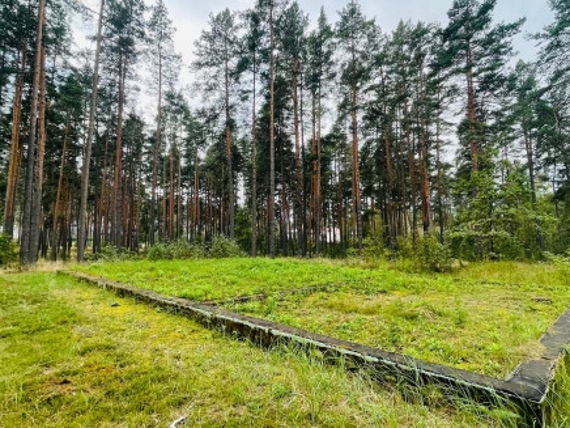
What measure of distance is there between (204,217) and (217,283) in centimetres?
2858

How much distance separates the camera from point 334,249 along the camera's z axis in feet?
87.1

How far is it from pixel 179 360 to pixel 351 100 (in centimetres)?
1502

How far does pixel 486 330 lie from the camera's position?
3.01 metres

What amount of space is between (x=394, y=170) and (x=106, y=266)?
18145 mm

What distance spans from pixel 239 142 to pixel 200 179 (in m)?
8.84

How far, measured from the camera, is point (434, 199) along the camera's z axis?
970 inches

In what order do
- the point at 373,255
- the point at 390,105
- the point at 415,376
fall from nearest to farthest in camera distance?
the point at 415,376 < the point at 373,255 < the point at 390,105

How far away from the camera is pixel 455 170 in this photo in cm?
2050

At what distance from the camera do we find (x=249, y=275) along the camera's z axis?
7.05 meters

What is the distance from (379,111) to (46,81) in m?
16.2

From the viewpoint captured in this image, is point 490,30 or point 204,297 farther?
point 490,30

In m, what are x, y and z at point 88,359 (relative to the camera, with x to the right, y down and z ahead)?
(-1.53, 1.10, 2.44)

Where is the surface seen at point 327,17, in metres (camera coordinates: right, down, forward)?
(2.30, -10.74, 15.41)

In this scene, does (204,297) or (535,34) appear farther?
(535,34)

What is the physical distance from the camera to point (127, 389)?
1960mm

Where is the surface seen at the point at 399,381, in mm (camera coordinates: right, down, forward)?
(720, 1035, 1982)

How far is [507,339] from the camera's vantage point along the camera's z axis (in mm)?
2707

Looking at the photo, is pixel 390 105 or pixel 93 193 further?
pixel 93 193

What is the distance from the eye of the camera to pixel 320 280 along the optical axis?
255 inches

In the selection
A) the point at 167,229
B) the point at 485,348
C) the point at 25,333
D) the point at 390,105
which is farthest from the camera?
the point at 167,229

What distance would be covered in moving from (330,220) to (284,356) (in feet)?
91.4

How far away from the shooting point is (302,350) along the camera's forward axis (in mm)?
2435
